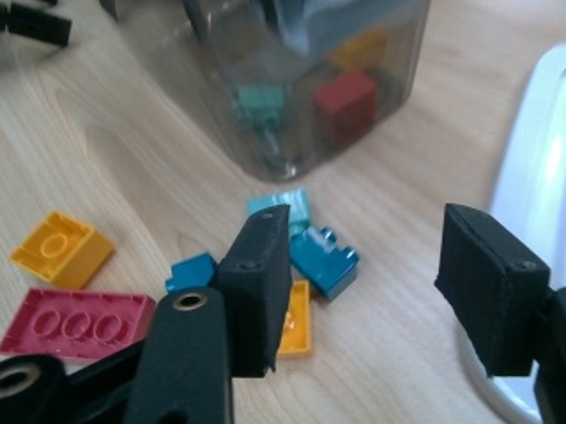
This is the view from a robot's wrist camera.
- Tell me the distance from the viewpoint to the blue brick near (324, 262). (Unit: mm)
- I'd say 182 millimetres.
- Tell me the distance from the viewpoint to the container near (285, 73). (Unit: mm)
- I'd say 156 millimetres.
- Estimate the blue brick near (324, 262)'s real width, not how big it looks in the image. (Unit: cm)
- I'd say 2.1 centimetres.
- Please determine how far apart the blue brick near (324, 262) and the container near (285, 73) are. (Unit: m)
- Around 0.086 metres.
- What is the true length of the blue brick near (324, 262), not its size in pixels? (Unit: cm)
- It's about 3.6 centimetres long.
